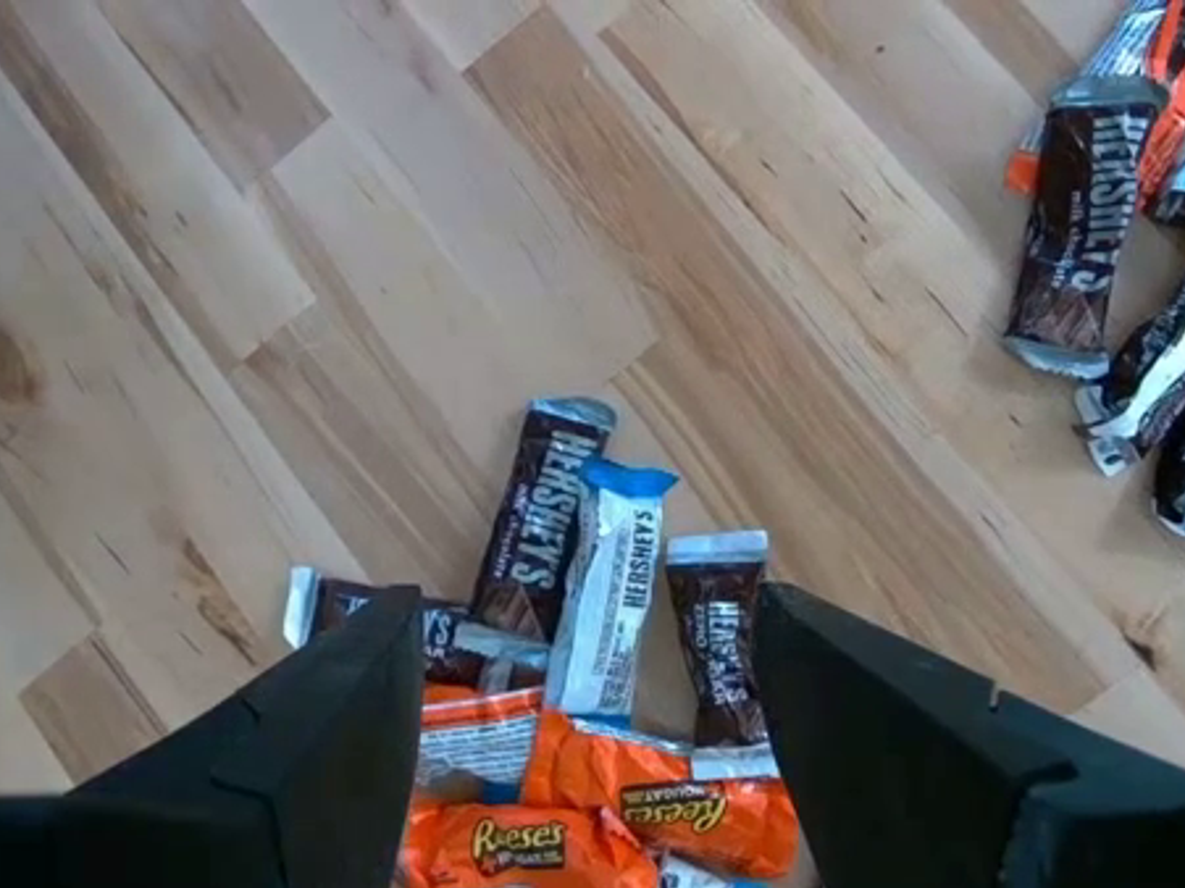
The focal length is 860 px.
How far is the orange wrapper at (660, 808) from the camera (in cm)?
25.2
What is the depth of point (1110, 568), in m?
0.261
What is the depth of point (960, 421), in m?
0.269
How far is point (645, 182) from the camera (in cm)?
28.8
